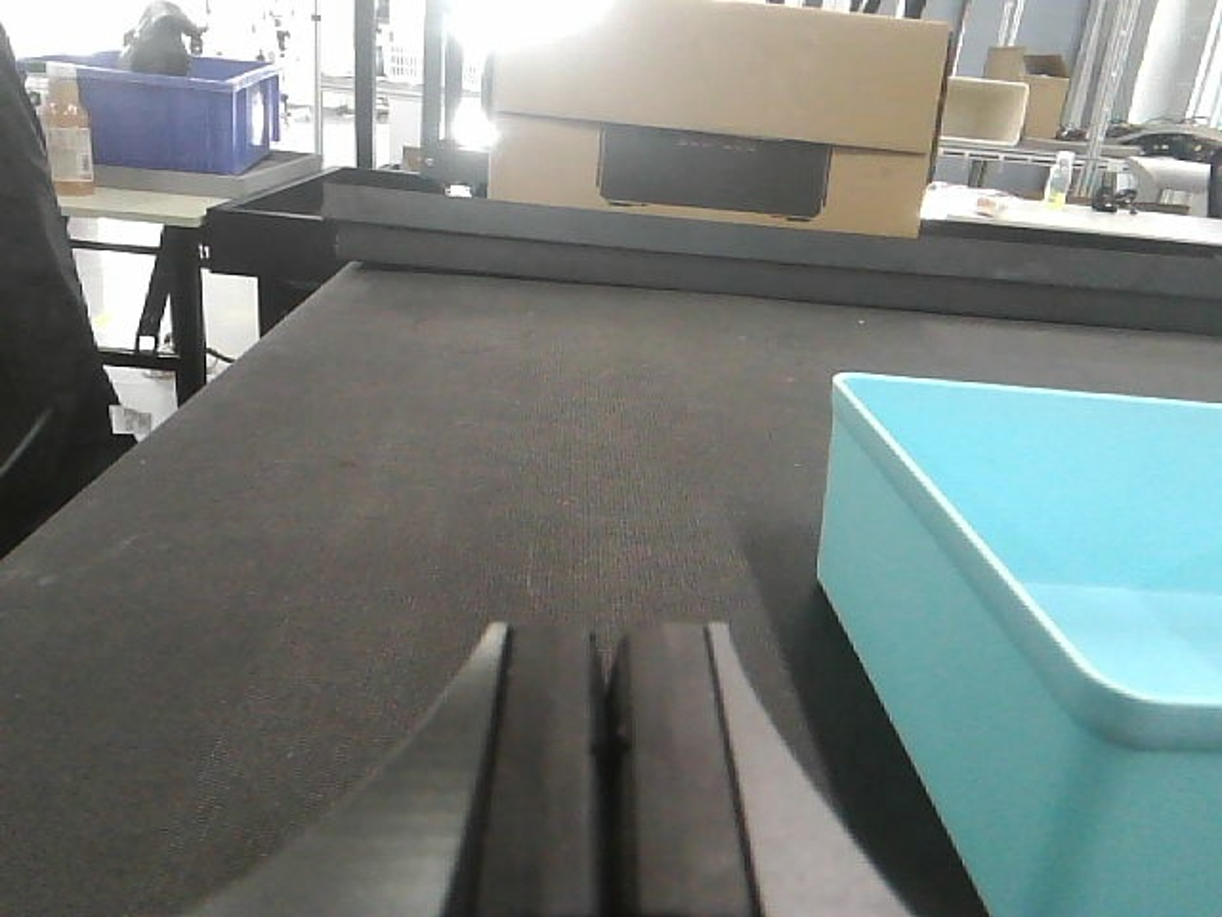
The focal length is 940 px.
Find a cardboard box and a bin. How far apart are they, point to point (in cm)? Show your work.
Cardboard box: pixel (716, 115), depth ≈ 96.9 cm
Bin: pixel (1032, 633), depth ≈ 24.6 cm
Gap across the image ≈ 36.5 cm
Depth gap = 96.9 - 24.6 = 72.3 cm
Total distance = √(gap across the image² + depth gap²) = √(36.5² + 72.3²) = 81.0 cm
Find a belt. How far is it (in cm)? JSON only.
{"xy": [384, 497], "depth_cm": 51.9}
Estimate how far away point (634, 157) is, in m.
1.038
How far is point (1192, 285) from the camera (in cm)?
103.3
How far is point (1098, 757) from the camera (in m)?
0.230
